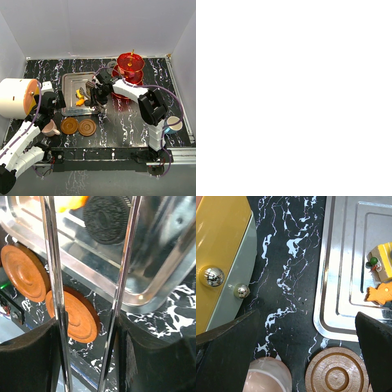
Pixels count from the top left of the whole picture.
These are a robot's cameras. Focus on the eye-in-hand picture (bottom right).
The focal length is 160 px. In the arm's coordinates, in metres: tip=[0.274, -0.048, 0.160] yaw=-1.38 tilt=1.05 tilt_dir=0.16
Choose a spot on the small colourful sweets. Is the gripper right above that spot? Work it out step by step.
Small colourful sweets: at (383, 293)
Going straight down, the gripper lands at: (304, 319)
Error right in the image ~ 0.142 m
Error up in the image ~ 0.047 m
Image right, in the arm's axes = (cos(yaw), sin(yaw)) = (cos(-1.38), sin(-1.38)) = (0.190, -0.982)
Image up, in the arm's axes = (-sin(yaw), cos(yaw)) = (0.982, 0.190)
Move = error right * image right + error up * image up = 0.142 * (0.190, -0.982) + 0.047 * (0.982, 0.190) = (0.073, -0.131) m
Target = tip + move = (0.274, -0.048) + (0.073, -0.131) = (0.347, -0.179) m
Distance to move = sqrt(0.073**2 + (-0.131)**2) = 0.150 m
Lined up (within 0.02 m)? 0.150 >= 0.02, so no
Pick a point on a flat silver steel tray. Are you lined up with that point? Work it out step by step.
Flat silver steel tray: at (344, 257)
Going straight down, the gripper lands at: (304, 319)
Error right in the image ~ 0.078 m
Error up in the image ~ 0.120 m
Image right, in the arm's axes = (cos(yaw), sin(yaw)) = (cos(-1.38), sin(-1.38)) = (0.190, -0.982)
Image up, in the arm's axes = (-sin(yaw), cos(yaw)) = (0.982, 0.190)
Move = error right * image right + error up * image up = 0.078 * (0.190, -0.982) + 0.120 * (0.982, 0.190) = (0.133, -0.054) m
Target = tip + move = (0.274, -0.048) + (0.133, -0.054) = (0.407, -0.102) m
Distance to move = sqrt(0.133**2 + (-0.054)**2) = 0.144 m
Lined up (within 0.02 m)? 0.144 >= 0.02, so no
